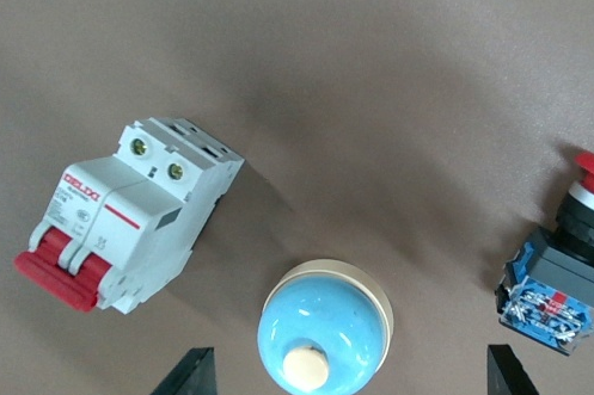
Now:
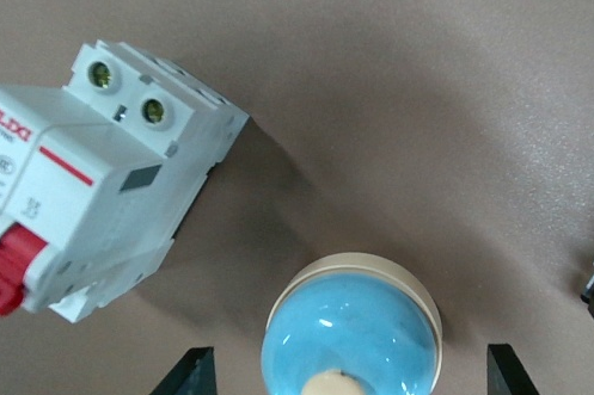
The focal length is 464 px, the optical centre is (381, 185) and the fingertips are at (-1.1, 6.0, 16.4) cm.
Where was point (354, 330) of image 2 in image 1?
[324, 317]
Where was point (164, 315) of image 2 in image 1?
[186, 304]
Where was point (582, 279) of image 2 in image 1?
[495, 278]
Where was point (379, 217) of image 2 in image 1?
[343, 232]
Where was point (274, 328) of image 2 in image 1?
[266, 315]
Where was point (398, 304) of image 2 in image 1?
[355, 299]
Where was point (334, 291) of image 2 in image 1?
[309, 290]
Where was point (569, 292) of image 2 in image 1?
[484, 287]
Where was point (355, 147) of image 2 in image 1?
[323, 181]
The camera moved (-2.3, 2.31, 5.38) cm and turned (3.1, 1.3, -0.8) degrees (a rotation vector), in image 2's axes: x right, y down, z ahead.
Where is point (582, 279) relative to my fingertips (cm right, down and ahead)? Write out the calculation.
Same point in image 1: (495, 278)
Lens distortion: small
Without the rotation = (495, 278) rotated by (-3.1, -1.3, 0.8) degrees = (484, 305)
Disparity in x = 484 - 582 = -98 px
Pixels from centre = 484 - 381 = 103 px
Depth = (focal length * move right - pixels from centre * move ahead) / disparity = (464 * (-2.3) - 103 * 5.38) / (-98) = (-1067.2 - 554.14) / (-98) = -1621.34 / (-98) = 16.5 cm
Right of the camera = (x - centre x) * depth / focal length = (582 - 381) * 16.5 / 464 = 7.1 cm
Down from the camera = (y - centre y) * depth / focal length = (279 - 185) * 16.5 / 464 = 3.3 cm
Offset = (right, down, depth) - fingertips = (7.1, 3.3, 16.5) - (-1.1, 6.0, 16.4) = (8.2, -2.7, 0.1) cm
Would closing now pinch that exact spot? no
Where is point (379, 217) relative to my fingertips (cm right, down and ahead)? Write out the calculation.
Same point in image 1: (343, 232)
Lens distortion: small
Without the rotation = (343, 232) rotated by (-3.1, -1.3, 0.8) degrees = (331, 257)
Disparity in x = 331 - 379 = -48 px
Pixels from centre = 331 - 381 = -50 px
Depth = (focal length * move right - pixels from centre * move ahead) / disparity = (464 * (-2.3) - (-50) * 5.38) / (-48) = (-1067.2 - (-269)) / (-48) = -798.2 / (-48) = 16.6 cm
Right of the camera = (x - centre x) * depth / focal length = (379 - 381) * 16.6 / 464 = -0.1 cm
Down from the camera = (y - centre y) * depth / focal length = (217 - 185) * 16.6 / 464 = 1.1 cm
Offset = (right, down, depth) - fingertips = (-0.1, 1.1, 16.6) - (-1.1, 6.0, 16.4) = (1.0, -4.9, 0.2) cm
Would closing now pinch that exact spot? no
